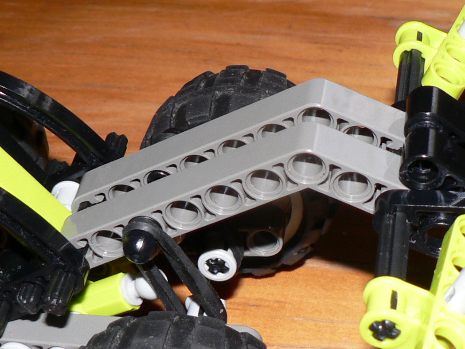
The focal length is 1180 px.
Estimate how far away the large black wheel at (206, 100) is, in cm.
25.3
